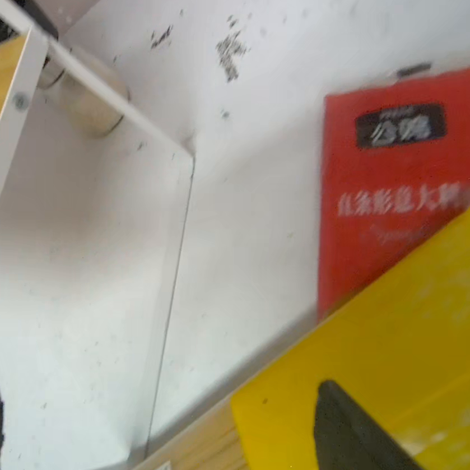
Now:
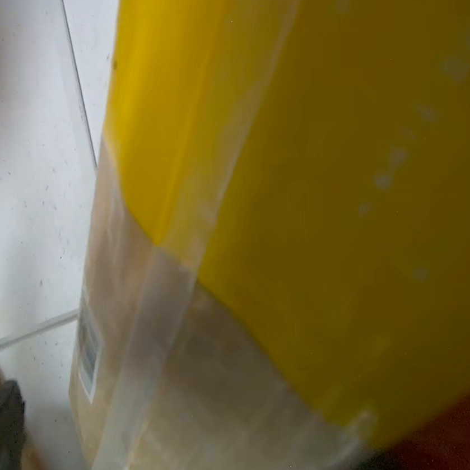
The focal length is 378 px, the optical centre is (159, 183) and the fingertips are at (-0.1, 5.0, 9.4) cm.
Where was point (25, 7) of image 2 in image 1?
[143, 221]
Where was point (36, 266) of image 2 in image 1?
[49, 389]
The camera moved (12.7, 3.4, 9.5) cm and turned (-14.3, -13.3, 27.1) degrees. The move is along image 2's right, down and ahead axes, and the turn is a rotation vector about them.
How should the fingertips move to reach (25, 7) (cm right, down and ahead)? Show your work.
Match in image 1: (143, 221)
Lens distortion: small
Without the rotation = (143, 221) rotated by (14.3, 13.3, -27.1) degrees = (226, 111)
Shift in x = 226 - 25 = 201 px
Pixels from centre = 226 - 159 = 67 px
Depth = (focal length × move right - pixels from centre × move ahead) / shift = (378 × 12.7 - 67 × 9.5) / 201 = (4800.6 - 636.5) / 201 = 4164.1 / 201 = 20.7 cm
Right of the camera ≈ -7.4 cm
Down from the camera ≈ -9.0 cm
From the fingertips = (right, down, depth) - fingertips = (-7.4, -9.0, 20.7) - (-0.1, 5.0, 9.4) = (-7.3, -14.0, 11.3) cm
Between the fingers? no
